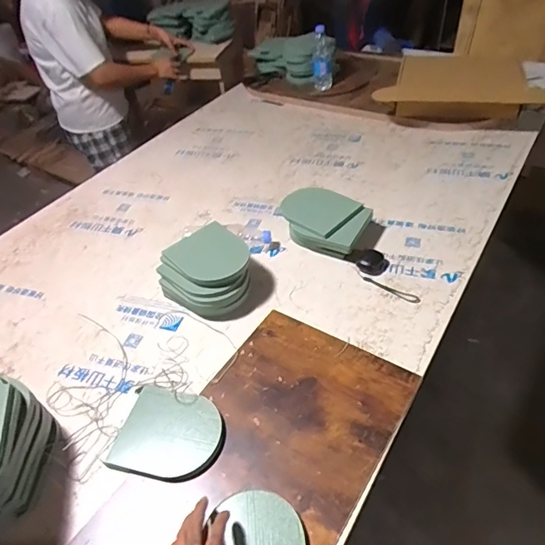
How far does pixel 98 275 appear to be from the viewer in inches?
42.32

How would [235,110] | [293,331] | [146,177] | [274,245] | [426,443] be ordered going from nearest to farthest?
[293,331]
[274,245]
[146,177]
[426,443]
[235,110]

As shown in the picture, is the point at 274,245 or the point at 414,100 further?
the point at 414,100

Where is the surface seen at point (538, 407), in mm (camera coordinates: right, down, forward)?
(920, 465, 1525)

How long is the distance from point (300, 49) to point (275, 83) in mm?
149

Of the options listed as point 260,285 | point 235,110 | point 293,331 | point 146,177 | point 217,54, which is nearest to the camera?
point 293,331

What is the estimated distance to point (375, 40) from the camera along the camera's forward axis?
1933 mm

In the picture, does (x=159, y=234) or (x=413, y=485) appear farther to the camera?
(x=413, y=485)

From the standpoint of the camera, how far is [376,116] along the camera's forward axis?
1478 millimetres

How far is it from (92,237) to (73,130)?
0.625 metres

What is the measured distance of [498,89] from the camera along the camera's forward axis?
4.499ft

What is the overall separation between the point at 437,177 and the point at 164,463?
0.982 metres

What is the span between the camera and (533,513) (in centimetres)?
133.4

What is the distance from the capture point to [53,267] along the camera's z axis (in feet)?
3.617

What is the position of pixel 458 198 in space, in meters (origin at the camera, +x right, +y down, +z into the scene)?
(0.482, -0.191, 1.142)

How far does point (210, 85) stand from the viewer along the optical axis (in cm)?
186.1

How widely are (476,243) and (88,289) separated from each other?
0.902 meters

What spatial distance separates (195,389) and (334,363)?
261 mm

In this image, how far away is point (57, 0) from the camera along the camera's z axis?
50.64 inches

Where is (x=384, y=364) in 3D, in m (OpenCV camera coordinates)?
(0.205, 0.169, 0.808)

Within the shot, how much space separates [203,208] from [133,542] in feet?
2.610

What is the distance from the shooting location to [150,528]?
2.144 ft

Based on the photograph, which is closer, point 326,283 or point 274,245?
point 326,283
